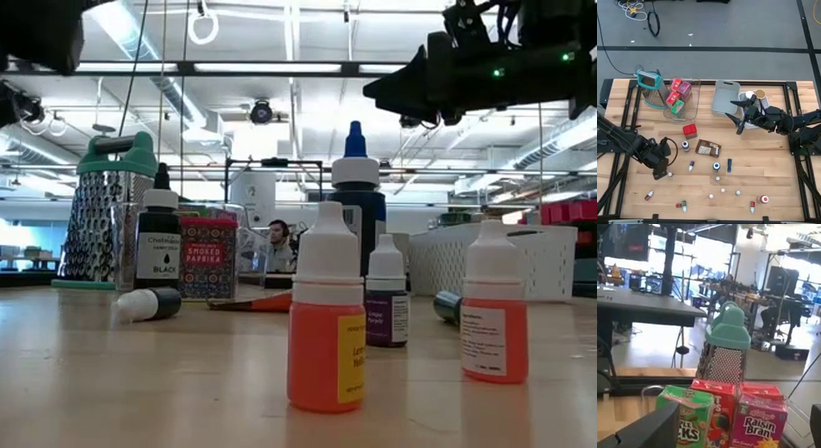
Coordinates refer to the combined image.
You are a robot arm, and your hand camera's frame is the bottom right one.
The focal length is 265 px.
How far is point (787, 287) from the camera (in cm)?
443.3
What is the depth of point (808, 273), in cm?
496.0
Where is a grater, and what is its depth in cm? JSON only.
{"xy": [724, 352], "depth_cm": 47.0}
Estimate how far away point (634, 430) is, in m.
0.077
